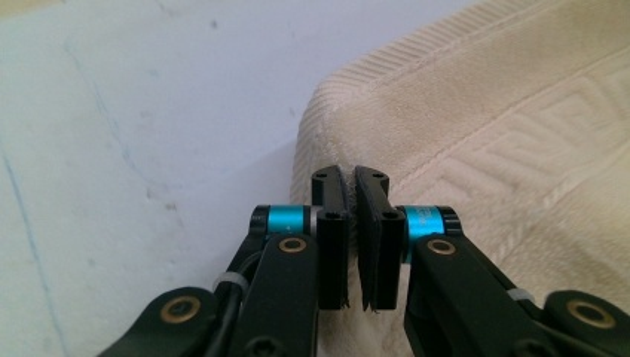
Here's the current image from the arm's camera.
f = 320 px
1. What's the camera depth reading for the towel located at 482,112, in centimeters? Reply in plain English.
Close to 18.4 cm.
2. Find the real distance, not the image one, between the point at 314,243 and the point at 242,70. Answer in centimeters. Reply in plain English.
Somewhere around 16.5 cm.
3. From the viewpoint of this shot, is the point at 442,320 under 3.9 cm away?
no
